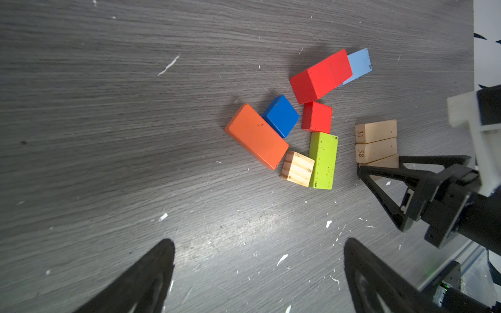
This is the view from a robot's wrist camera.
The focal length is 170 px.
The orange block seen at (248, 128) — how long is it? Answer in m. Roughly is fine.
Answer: ~0.06 m
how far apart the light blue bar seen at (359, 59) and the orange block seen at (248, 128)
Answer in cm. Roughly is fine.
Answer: ~17 cm
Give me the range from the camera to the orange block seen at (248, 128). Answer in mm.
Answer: ~159 mm
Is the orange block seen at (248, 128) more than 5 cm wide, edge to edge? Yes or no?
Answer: No
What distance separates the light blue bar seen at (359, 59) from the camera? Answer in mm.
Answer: ~219 mm
